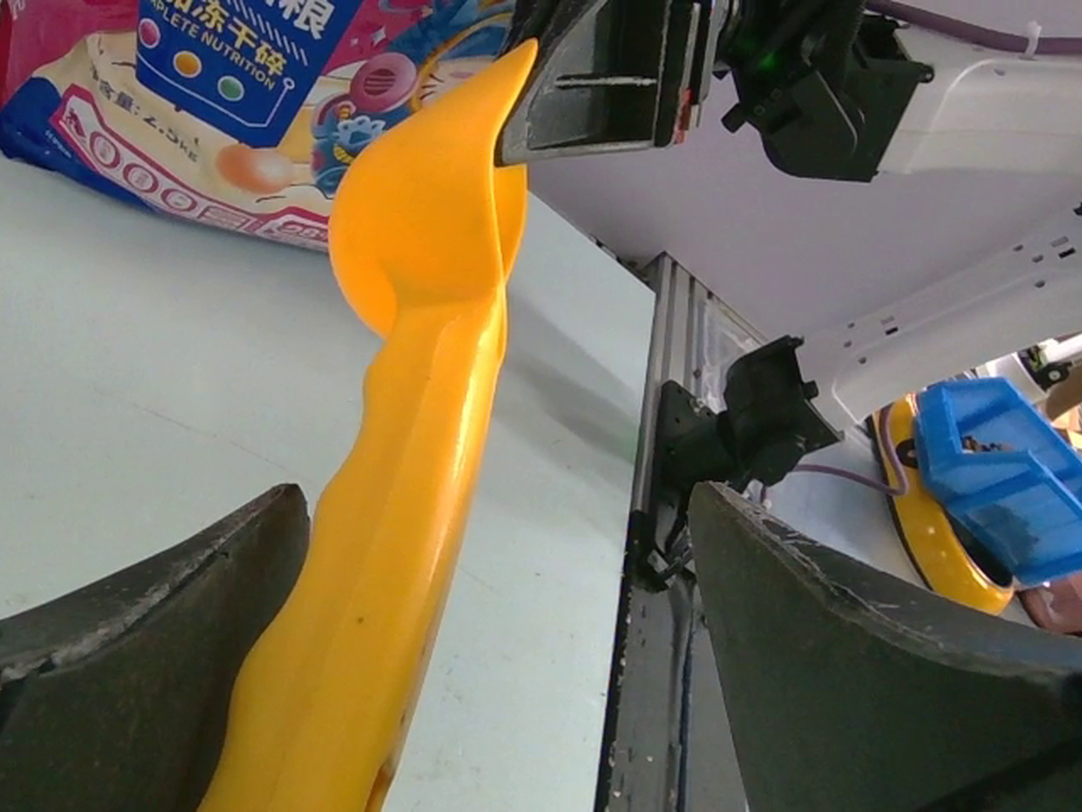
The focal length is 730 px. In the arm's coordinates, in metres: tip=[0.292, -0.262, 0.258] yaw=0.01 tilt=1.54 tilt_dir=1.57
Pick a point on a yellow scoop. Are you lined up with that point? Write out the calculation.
Yellow scoop: at (426, 220)
Spot straight below the gripper: (175, 740)
Error right in the image ≈ -0.028 m, after correcting for the viewing angle (in raw pixels, the point is right of the landing spot)
Error up in the image ≈ 0.052 m
Image right, in the arm's axes = (cos(yaw), sin(yaw)) = (cos(0.01), sin(0.01)) = (1.000, 0.010)
Image up, in the arm's axes = (-sin(yaw), cos(yaw)) = (-0.010, 1.000)
Move = error right × image right + error up × image up = -0.028 × (1.000, 0.010) + 0.052 × (-0.010, 1.000) = (-0.029, 0.052) m
Target = tip + move = (0.292, -0.262) + (-0.029, 0.052) = (0.263, -0.210) m
Distance to move = √((-0.029)² + 0.052²) = 0.060 m
Lined up (within 0.02 m)? 0.060 ≥ 0.02, so no
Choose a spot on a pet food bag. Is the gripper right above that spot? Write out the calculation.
Pet food bag: at (202, 105)
Spot straight below the gripper: (175, 740)
Error right in the image ≈ -0.088 m, after correcting for the viewing angle (in raw pixels, the point is right of the landing spot)
Error up in the image ≈ 0.244 m
Image right, in the arm's axes = (cos(yaw), sin(yaw)) = (cos(0.01), sin(0.01)) = (1.000, 0.010)
Image up, in the arm's axes = (-sin(yaw), cos(yaw)) = (-0.010, 1.000)
Move = error right × image right + error up × image up = -0.088 × (1.000, 0.010) + 0.244 × (-0.010, 1.000) = (-0.090, 0.243) m
Target = tip + move = (0.292, -0.262) + (-0.090, 0.243) = (0.202, -0.019) m
Distance to move = √((-0.090)² + 0.243²) = 0.259 m
Lined up (within 0.02 m)? 0.259 ≥ 0.02, so no
